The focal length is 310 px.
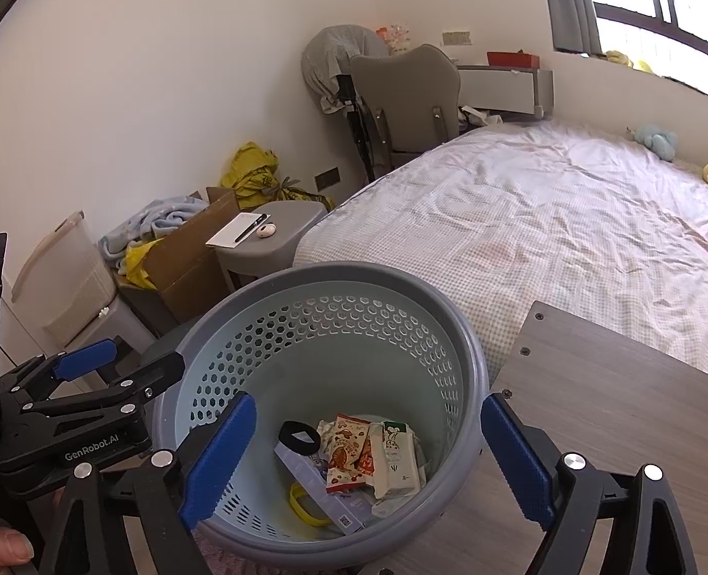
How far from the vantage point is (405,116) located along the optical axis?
45.40 inches

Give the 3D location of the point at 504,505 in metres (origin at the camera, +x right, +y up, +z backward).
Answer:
(0.088, -0.127, -0.136)

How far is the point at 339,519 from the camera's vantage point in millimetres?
290

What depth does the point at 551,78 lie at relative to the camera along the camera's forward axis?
103.7 centimetres

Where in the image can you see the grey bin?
[206, 321]

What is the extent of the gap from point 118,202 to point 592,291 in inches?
54.86

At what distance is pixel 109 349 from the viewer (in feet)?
0.60

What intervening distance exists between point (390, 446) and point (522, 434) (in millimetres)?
278

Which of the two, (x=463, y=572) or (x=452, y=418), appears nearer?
(x=463, y=572)

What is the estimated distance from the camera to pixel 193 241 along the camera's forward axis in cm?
90.1

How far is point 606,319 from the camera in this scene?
1.043 ft

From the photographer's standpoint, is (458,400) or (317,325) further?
(317,325)

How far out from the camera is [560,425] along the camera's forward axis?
16.2 centimetres

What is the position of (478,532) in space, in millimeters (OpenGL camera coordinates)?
(70, -139, -128)

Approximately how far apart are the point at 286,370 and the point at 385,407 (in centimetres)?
15.0

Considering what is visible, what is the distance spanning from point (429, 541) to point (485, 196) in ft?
2.10

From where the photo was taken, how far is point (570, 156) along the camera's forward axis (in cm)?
75.1

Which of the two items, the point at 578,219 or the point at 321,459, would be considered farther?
the point at 578,219
